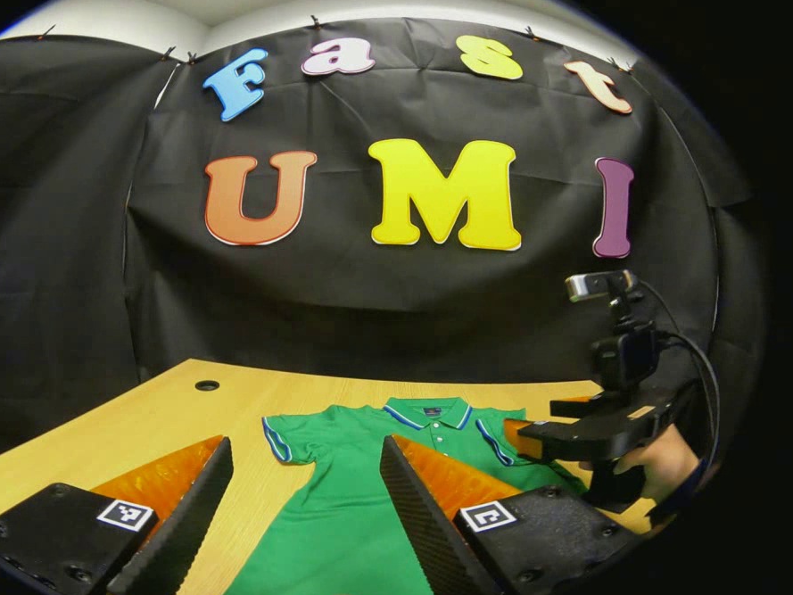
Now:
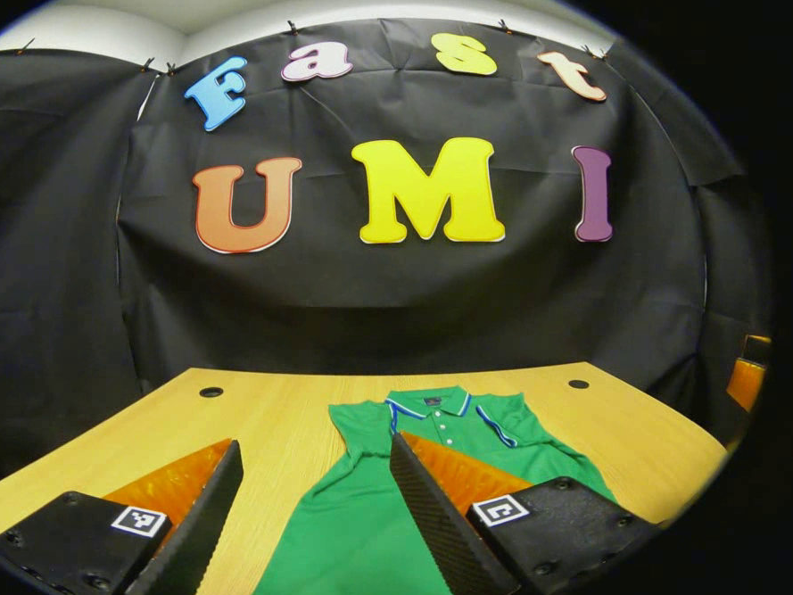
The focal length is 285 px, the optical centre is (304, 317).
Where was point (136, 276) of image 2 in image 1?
[142, 263]
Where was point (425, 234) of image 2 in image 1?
[439, 237]
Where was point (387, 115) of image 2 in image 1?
[408, 114]
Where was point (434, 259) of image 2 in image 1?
[446, 264]
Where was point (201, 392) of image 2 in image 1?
[196, 385]
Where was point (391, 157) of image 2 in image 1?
[409, 156]
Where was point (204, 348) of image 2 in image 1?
[205, 339]
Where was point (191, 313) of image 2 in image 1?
[194, 304]
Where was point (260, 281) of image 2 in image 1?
[265, 275]
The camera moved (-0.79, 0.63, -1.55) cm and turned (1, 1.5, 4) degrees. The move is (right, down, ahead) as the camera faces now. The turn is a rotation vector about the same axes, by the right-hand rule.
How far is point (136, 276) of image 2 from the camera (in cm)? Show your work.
In image 1: (142, 263)
Lens distortion: too large to triangulate
Depth by eye ≈ 70.5 cm
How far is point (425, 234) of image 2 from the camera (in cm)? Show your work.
In image 1: (439, 237)
Lens distortion: too large to triangulate
Depth by eye ≈ 58.7 cm
